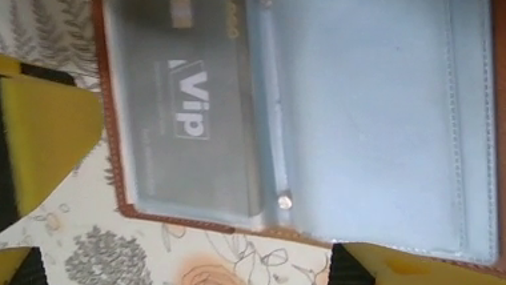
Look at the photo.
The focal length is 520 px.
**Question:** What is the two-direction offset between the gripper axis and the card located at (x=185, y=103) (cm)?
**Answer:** Right: 0.1 cm / down: 2.3 cm.

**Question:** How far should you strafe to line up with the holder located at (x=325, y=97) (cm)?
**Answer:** Right: 4.5 cm.

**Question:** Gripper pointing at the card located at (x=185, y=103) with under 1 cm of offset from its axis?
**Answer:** No.

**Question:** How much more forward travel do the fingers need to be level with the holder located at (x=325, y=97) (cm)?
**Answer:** 7.8 cm.

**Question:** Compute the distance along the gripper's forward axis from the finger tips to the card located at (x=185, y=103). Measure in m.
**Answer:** 0.103 m.

